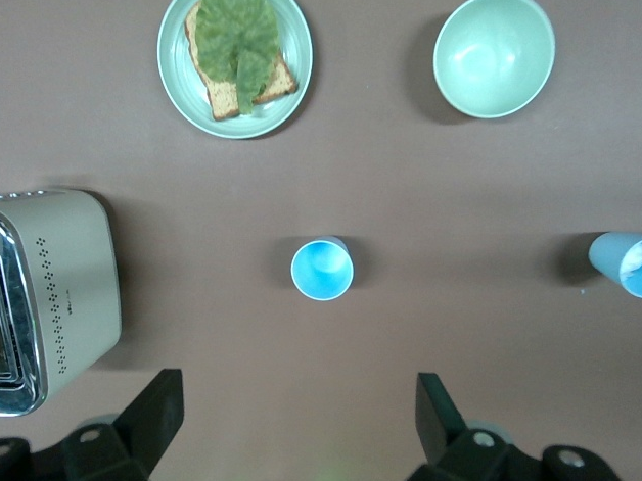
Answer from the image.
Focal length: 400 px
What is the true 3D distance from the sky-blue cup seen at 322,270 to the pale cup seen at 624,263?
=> 37.5 cm
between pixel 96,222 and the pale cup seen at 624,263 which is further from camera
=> pixel 96,222
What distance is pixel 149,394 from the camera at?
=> 13.0 cm
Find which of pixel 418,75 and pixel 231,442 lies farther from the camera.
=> pixel 231,442
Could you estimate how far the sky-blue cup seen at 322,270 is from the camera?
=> 57.2 cm
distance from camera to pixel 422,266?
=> 56.5 cm
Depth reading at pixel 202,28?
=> 48.9 cm
